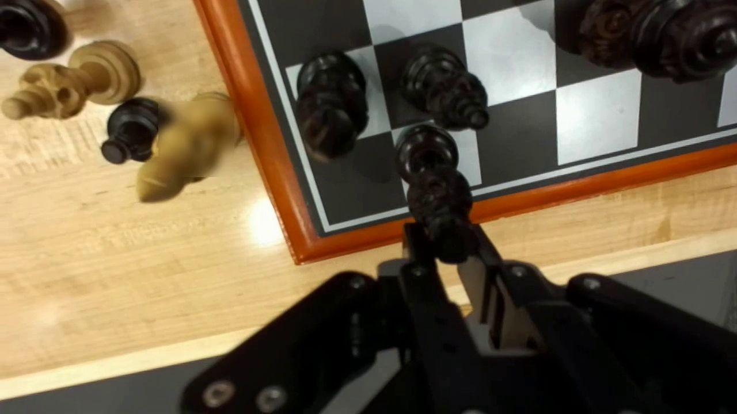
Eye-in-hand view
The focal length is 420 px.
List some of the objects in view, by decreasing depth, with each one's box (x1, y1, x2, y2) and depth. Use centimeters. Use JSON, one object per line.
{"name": "chessboard", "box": [195, 0, 737, 263], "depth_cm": 20.6}
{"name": "light wooden chess piece", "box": [2, 41, 141, 120], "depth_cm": 19.1}
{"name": "light wooden chess piece", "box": [136, 93, 240, 202], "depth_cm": 16.5}

